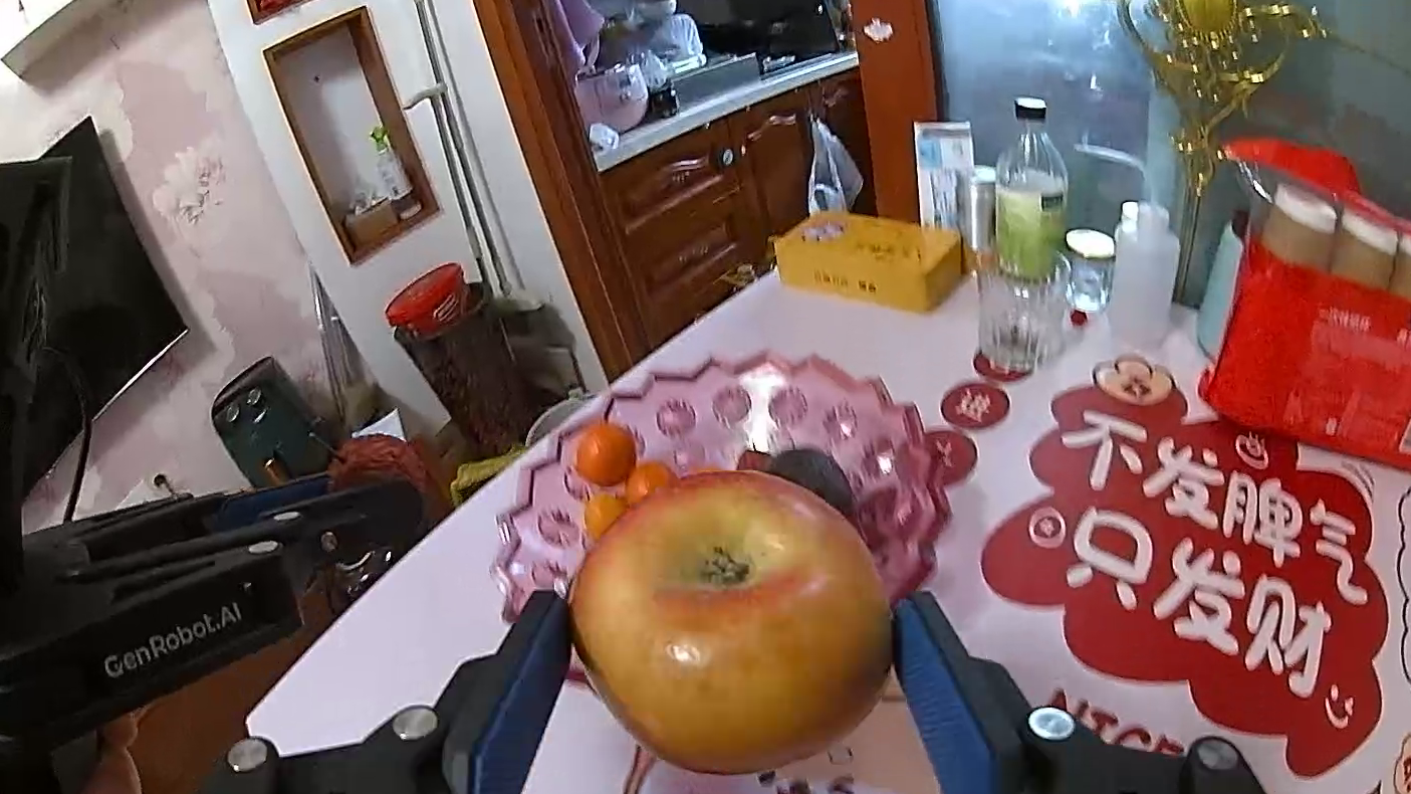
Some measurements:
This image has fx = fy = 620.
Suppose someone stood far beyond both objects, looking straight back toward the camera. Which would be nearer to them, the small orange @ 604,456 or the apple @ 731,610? the small orange
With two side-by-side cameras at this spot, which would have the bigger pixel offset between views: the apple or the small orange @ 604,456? the apple
